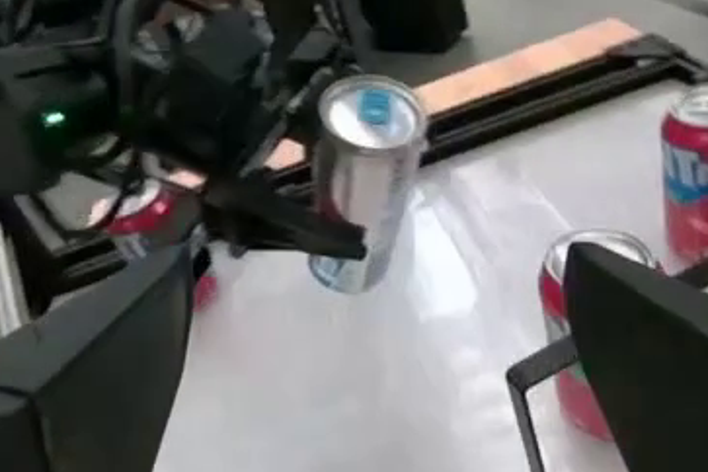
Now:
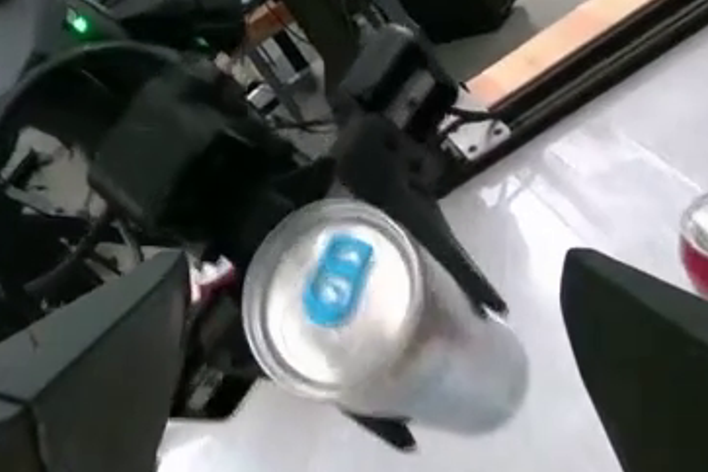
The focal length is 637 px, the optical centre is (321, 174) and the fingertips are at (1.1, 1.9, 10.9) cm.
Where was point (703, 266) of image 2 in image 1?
[552, 291]
